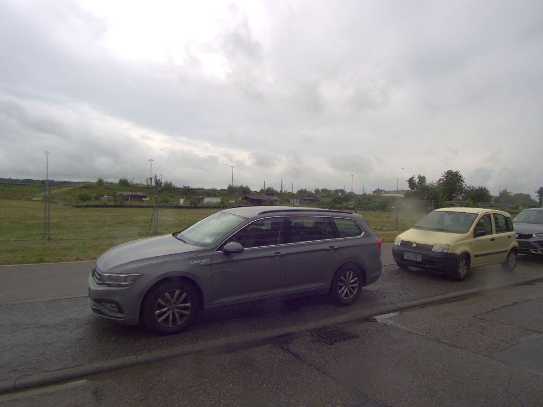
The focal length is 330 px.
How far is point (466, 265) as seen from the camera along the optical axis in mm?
7420

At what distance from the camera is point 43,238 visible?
34.5 feet

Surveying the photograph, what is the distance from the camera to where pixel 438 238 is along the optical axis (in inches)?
287

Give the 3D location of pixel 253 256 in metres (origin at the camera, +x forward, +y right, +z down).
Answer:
(4.52, -0.25, 0.69)

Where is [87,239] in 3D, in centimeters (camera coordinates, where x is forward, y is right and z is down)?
(1024, -566, 107)

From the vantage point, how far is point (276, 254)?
4628mm

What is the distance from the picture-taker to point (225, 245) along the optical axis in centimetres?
421

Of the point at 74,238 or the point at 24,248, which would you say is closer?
the point at 24,248

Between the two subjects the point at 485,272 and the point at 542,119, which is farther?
the point at 542,119

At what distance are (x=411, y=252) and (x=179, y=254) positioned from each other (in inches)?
213

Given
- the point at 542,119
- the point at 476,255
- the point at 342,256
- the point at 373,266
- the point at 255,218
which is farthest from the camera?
the point at 542,119

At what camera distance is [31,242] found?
926 centimetres

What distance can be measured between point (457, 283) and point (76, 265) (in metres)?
7.96

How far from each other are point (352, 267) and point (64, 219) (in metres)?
16.1

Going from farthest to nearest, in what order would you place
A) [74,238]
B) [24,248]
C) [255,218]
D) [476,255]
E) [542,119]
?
[542,119]
[74,238]
[24,248]
[476,255]
[255,218]

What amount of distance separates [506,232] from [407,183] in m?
73.8

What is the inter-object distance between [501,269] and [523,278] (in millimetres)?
686

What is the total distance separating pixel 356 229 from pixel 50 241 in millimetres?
9046

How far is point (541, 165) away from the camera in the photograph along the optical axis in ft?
72.0

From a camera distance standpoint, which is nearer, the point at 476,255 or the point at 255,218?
the point at 255,218

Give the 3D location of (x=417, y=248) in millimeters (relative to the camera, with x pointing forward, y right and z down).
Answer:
(7357, 3209, 943)

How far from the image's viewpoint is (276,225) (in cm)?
488

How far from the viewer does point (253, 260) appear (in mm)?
4519
